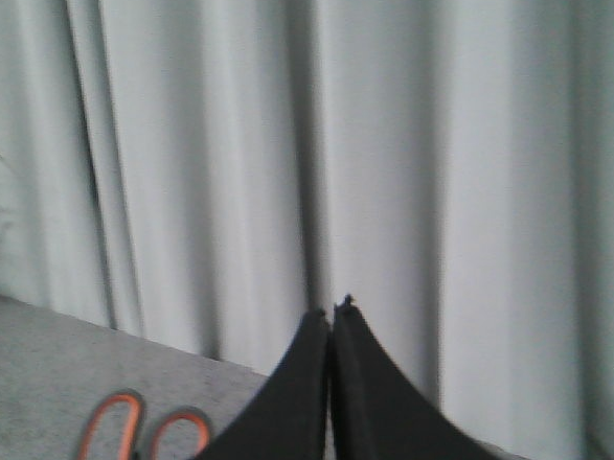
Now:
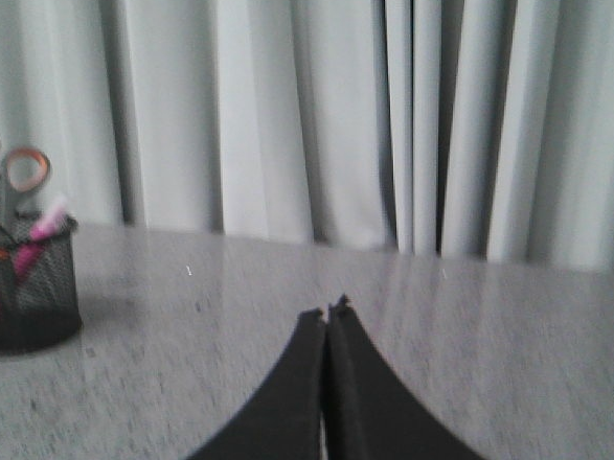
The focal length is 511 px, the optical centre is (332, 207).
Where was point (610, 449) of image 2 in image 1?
out of view
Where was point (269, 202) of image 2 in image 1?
[518, 399]
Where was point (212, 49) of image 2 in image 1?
[439, 171]
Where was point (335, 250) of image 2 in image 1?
out of view
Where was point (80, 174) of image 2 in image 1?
[262, 315]
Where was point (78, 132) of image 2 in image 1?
[263, 268]
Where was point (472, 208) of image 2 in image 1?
out of view
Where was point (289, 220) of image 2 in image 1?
[549, 430]
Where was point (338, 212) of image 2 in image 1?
out of view
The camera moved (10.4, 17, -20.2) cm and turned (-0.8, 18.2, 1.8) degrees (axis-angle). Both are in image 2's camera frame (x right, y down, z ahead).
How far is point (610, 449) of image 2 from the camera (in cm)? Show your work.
In image 1: out of view, so can't triangulate
Depth by eye ≈ 32.2 cm
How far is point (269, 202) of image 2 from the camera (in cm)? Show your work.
In image 1: (518, 399)
Lens distortion: small
Corrected for the turn = (518, 399) rotated by (0.8, -18.2, -1.8) degrees = (353, 376)
Disparity in y = 376 − 202 = 174 px
Pixels from centre = 376 − 207 = 169 px
Depth = (focal length × move down − pixels from centre × move ahead) ÷ disparity = (511 × 17 − 169 × (-20.2)) ÷ 174 = (8687 − (-3413.8)) ÷ 174 = 12100.8 ÷ 174 = 69.5 cm
